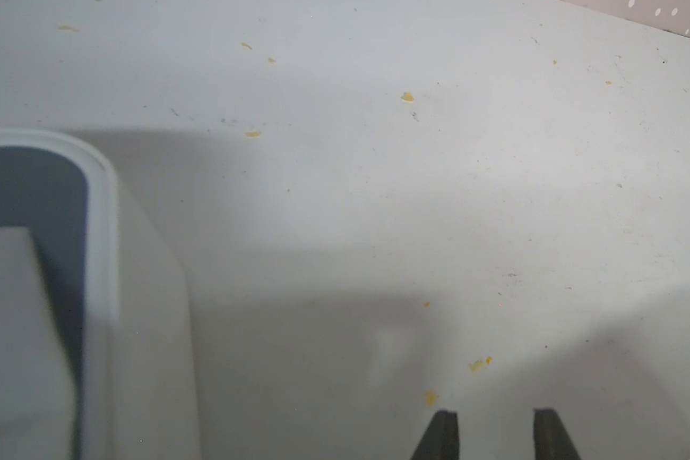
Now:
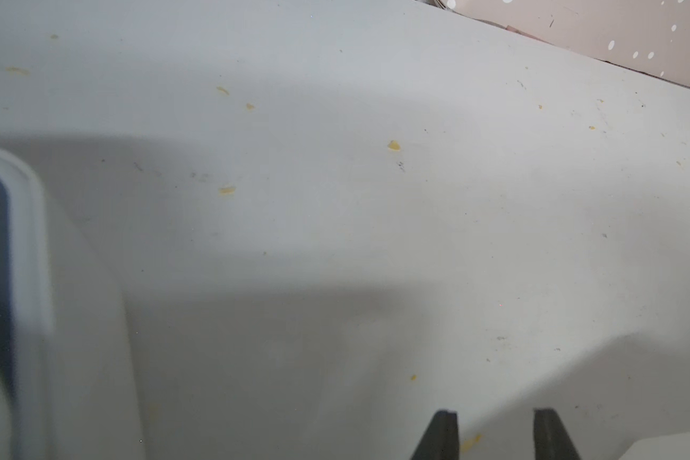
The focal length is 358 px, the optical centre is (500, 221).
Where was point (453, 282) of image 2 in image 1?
[467, 224]
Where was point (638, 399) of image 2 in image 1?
[653, 340]
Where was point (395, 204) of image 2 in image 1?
[410, 152]
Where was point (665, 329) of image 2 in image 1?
[683, 277]
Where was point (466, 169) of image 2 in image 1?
[479, 121]
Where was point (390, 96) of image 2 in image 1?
[404, 53]
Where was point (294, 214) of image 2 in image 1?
[315, 159]
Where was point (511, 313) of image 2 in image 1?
[524, 254]
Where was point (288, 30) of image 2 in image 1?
out of view
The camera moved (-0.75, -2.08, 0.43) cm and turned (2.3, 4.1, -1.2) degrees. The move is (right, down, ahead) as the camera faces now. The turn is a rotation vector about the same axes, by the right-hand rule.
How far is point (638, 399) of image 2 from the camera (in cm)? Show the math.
Match in image 1: (653, 340)
Lens distortion: small, but non-square pixels can throw off triangulation
Depth by eye ≈ 20.2 cm
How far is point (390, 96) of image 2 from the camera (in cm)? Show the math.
Match in image 1: (404, 53)
Lens distortion: small, but non-square pixels can throw off triangulation
Depth by eye ≈ 23.5 cm
